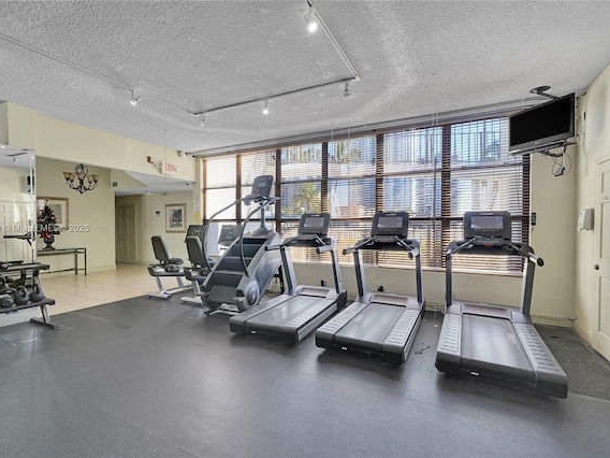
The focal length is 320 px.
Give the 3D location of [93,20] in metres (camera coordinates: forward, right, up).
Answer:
(2.70, -1.85, 1.82)

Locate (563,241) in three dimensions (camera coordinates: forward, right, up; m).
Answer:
(4.45, 3.54, -0.17)

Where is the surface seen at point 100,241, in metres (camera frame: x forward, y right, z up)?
(9.14, -6.06, -0.37)

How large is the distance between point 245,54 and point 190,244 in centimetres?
314

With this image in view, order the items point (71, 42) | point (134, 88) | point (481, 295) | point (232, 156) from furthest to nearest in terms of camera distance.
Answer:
1. point (232, 156)
2. point (481, 295)
3. point (134, 88)
4. point (71, 42)

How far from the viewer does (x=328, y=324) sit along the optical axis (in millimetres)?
3755

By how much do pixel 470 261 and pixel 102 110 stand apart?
6295mm

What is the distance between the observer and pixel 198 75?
378 cm

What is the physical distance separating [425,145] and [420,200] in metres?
0.94

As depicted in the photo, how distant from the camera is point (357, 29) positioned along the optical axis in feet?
9.64

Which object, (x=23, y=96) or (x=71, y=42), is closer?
(x=71, y=42)

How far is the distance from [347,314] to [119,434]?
9.00 feet

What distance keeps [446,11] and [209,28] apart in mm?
2054

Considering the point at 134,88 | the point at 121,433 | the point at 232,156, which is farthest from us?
the point at 232,156

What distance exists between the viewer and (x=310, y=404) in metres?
2.47

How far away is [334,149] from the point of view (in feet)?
20.4

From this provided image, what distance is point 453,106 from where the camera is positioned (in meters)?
4.88

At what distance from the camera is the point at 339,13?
8.86 feet

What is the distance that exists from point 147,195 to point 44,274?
358 cm

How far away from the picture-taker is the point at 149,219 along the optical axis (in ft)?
33.3

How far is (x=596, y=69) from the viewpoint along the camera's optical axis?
363 centimetres

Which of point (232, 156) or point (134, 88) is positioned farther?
point (232, 156)

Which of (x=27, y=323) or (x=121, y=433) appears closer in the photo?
(x=121, y=433)
